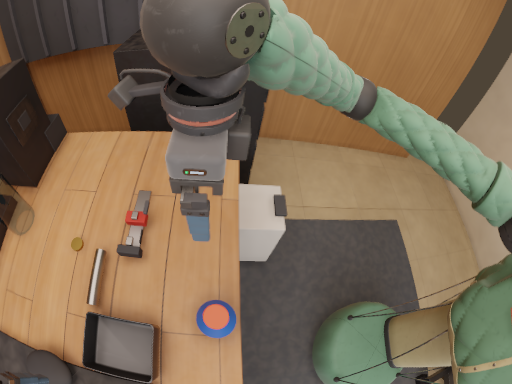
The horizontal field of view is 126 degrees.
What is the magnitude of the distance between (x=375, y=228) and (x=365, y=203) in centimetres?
21.8

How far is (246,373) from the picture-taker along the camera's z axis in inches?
35.78

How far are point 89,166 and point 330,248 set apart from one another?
4.375 ft

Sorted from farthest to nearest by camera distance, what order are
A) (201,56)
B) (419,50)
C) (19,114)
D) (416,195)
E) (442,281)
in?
(416,195) > (442,281) > (419,50) > (19,114) > (201,56)

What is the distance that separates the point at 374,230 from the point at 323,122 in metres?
0.916

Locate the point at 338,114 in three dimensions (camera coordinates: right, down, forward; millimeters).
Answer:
(644, -605, 1672)

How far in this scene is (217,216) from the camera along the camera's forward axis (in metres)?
0.566

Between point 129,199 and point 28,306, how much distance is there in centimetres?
41.5

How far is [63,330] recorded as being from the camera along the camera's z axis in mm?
329

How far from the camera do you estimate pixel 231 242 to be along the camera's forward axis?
534 millimetres

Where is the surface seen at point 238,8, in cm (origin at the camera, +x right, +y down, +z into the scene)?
(-0.9, -9.7, 9.6)

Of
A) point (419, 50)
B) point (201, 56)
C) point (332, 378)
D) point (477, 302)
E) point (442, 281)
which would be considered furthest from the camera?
point (442, 281)

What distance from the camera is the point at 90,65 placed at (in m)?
1.151

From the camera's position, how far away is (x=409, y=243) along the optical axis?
1497 millimetres

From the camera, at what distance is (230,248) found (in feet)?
1.722

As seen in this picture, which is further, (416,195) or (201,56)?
(416,195)

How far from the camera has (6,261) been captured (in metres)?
0.359

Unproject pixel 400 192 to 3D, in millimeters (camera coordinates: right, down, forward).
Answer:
(1276, 4, 1786)

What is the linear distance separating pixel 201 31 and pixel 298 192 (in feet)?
5.050

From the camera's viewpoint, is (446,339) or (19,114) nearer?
(19,114)

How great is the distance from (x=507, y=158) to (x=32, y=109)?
3035mm

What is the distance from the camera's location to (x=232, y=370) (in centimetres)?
37.0

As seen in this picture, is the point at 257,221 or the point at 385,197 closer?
the point at 257,221
